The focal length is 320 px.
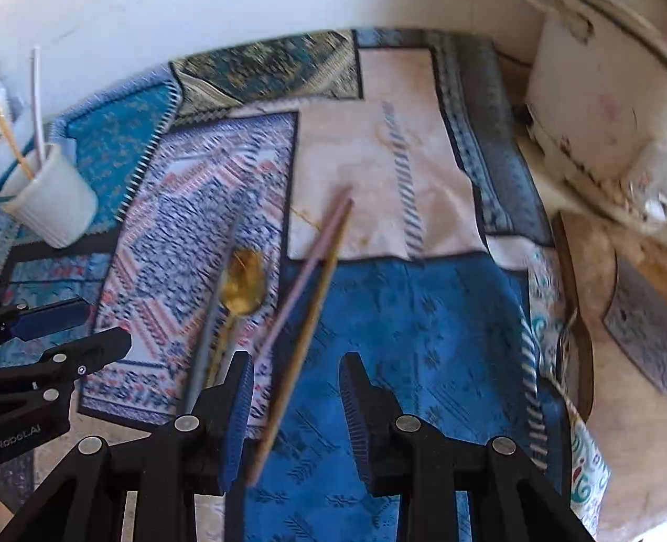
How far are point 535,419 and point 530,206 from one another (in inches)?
7.54

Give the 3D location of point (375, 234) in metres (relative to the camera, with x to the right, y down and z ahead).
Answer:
(0.034, -0.029, 0.254)

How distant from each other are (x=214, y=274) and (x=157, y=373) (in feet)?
0.296

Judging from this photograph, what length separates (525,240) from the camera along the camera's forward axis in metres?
0.243

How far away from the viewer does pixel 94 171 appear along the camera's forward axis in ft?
1.051

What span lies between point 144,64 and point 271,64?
187 mm

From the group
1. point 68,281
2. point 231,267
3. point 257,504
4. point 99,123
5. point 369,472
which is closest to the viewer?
point 369,472

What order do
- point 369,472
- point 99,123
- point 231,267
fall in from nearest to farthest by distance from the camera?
point 369,472, point 231,267, point 99,123

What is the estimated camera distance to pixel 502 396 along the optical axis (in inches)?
7.54

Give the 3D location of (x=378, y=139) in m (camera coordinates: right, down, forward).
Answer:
(0.047, -0.132, 0.305)

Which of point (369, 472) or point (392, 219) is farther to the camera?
point (392, 219)

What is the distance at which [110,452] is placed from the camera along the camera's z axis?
0.192ft

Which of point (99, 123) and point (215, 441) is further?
point (99, 123)

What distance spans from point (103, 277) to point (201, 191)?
0.126m

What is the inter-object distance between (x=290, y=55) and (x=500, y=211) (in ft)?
0.987

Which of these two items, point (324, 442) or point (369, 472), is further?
point (324, 442)

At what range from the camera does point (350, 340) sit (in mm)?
216

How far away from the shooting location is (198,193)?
286 millimetres

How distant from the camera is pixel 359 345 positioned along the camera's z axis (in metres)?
0.214

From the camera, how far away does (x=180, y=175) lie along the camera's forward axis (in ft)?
0.985

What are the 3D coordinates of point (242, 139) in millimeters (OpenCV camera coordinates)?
(-94, -143, 317)

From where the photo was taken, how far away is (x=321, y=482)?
0.570 feet

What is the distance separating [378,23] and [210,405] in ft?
1.386
